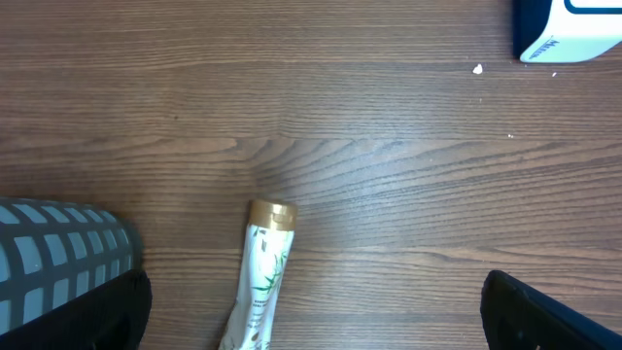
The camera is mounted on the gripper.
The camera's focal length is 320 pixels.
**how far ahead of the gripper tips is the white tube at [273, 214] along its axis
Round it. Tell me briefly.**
About 7 inches.

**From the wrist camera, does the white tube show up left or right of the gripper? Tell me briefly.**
Going by the photo, left.

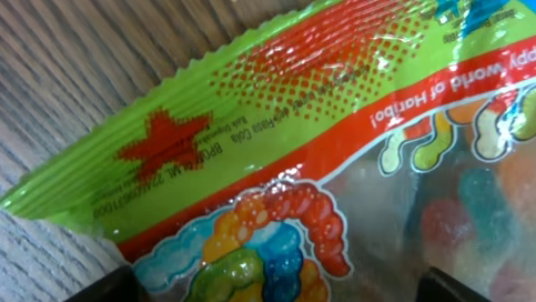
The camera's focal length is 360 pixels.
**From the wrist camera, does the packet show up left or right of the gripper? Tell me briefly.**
Going by the photo, right.

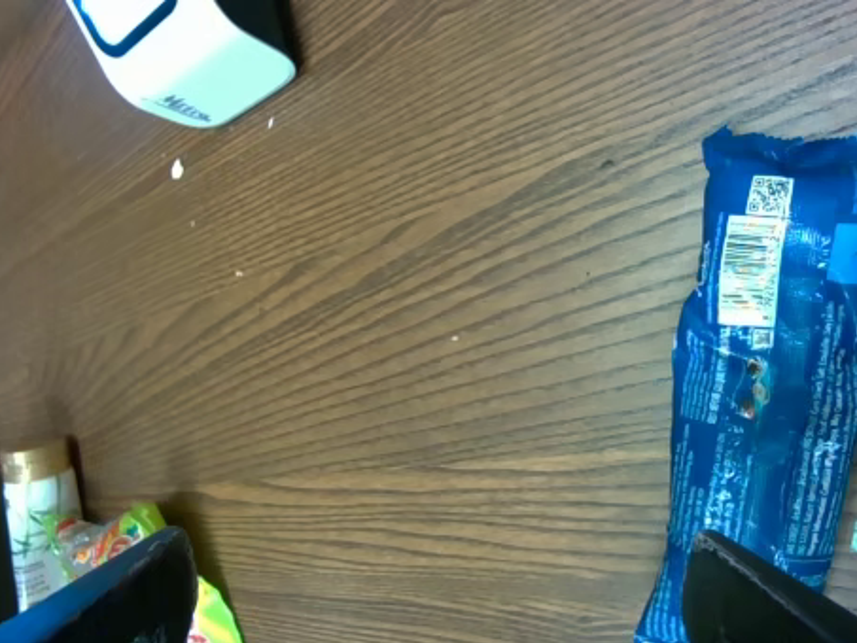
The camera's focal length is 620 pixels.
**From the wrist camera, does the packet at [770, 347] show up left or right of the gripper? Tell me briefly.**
Going by the photo, right.

